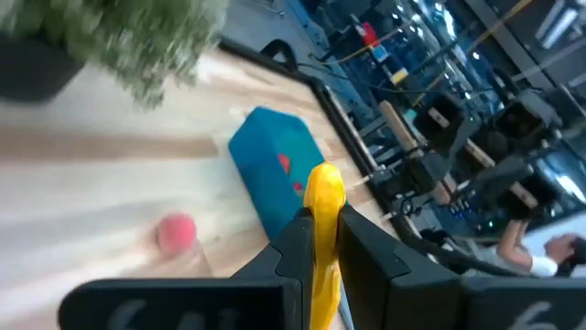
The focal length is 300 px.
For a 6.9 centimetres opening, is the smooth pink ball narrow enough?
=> yep
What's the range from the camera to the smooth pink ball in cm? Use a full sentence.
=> By my estimate, the smooth pink ball is 25.0 centimetres from the camera.
